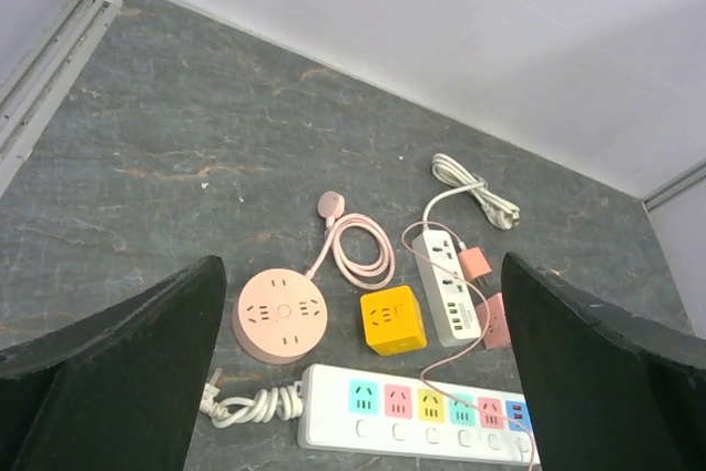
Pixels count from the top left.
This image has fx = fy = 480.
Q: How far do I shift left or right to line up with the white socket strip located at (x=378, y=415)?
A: right: 14 mm
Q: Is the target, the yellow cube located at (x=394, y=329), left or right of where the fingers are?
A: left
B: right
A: B
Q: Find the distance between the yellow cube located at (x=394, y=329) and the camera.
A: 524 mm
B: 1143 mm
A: A
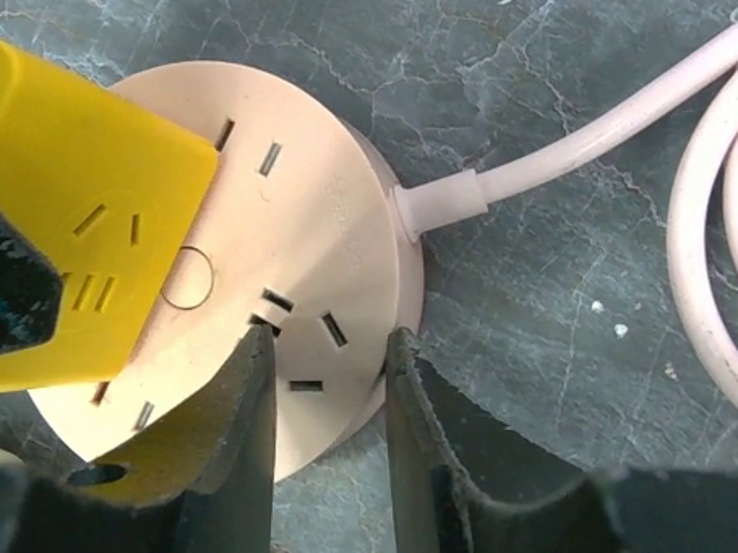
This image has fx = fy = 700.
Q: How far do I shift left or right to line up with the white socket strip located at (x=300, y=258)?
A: left: 7 mm
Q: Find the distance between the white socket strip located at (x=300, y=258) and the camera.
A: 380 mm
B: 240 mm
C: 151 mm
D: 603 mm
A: C
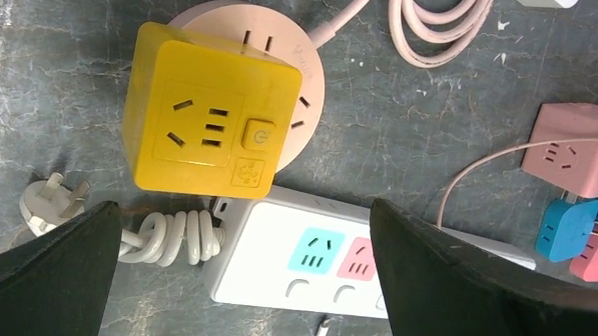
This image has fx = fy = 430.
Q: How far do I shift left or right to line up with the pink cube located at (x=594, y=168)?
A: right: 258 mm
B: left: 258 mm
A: A
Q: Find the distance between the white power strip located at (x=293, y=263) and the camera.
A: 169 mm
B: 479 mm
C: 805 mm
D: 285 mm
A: D
